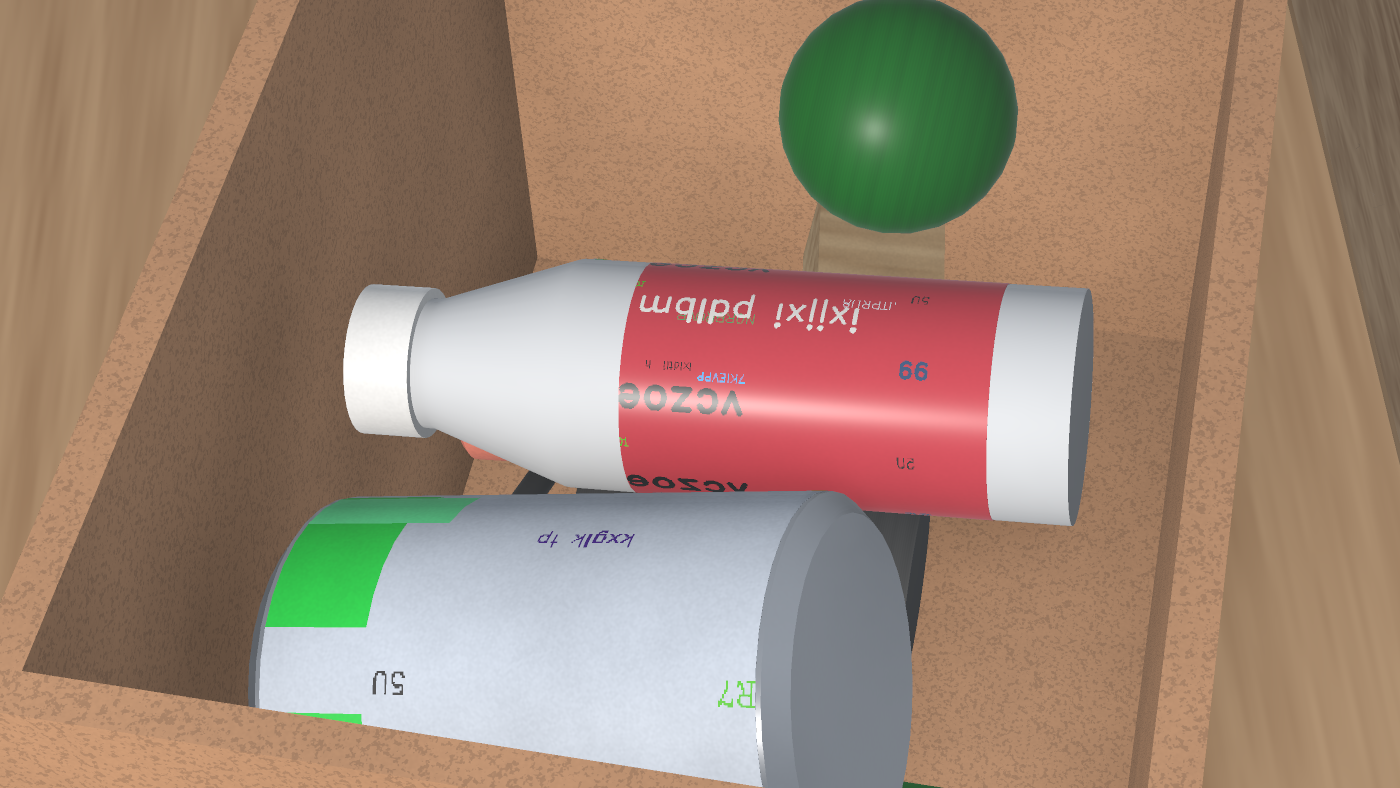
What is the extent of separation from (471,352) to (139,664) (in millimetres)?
86

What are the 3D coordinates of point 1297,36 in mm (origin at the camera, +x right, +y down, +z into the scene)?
(180, -108, 853)

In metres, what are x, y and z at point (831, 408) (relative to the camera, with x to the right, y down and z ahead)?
(0.024, 0.003, 0.524)

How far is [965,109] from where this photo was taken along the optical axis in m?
0.65

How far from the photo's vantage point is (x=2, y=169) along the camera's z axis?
33.03 inches

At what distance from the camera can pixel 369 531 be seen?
53.9 cm

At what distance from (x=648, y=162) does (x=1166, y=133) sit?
0.462 feet

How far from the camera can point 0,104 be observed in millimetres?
856

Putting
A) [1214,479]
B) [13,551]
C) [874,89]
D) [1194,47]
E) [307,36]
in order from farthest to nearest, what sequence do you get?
[13,551], [1194,47], [874,89], [307,36], [1214,479]

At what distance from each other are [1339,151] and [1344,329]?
1.12 m

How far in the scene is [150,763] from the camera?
1.518ft

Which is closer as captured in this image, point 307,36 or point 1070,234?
point 307,36

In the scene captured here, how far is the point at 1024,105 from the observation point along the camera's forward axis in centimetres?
71.8

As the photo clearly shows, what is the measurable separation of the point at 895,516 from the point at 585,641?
17.9cm

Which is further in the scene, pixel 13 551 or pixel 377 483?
pixel 13 551

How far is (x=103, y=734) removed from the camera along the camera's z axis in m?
0.46

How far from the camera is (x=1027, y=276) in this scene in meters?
0.77
